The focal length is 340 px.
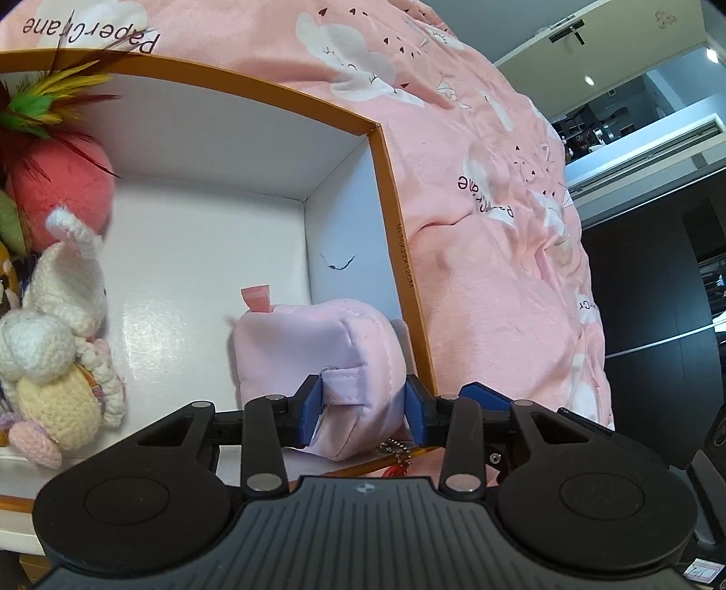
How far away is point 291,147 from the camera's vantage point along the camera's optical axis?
223 millimetres

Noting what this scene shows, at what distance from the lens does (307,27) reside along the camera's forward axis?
1.063 ft

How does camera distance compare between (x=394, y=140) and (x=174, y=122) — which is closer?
(x=174, y=122)

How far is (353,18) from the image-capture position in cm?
36.1

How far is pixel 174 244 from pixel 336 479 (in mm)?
216

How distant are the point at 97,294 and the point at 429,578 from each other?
192 mm

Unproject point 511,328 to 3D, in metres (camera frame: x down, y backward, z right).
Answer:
(0.021, -0.264, 0.122)

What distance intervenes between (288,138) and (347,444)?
0.649 ft

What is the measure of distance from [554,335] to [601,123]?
4.744 metres

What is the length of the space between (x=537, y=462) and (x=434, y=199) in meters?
0.333

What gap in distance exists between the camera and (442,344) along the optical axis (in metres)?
0.257

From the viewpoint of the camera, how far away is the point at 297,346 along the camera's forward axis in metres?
0.157

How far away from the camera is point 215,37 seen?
0.744ft

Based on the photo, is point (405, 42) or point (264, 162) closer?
point (264, 162)

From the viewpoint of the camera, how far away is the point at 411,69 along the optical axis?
45.1 cm

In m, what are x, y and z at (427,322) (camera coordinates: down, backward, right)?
(0.015, -0.261, 0.048)

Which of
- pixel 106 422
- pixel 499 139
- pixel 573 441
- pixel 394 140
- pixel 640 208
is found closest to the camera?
pixel 573 441

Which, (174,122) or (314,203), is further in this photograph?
(314,203)

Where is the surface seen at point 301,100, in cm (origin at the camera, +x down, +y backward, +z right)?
(-12.7, -18.3, -4.0)

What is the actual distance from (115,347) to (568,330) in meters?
0.369

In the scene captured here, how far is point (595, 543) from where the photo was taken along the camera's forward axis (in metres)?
0.036

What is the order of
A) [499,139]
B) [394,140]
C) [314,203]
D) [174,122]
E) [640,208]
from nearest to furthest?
[174,122], [314,203], [394,140], [499,139], [640,208]

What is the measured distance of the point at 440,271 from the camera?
0.938ft
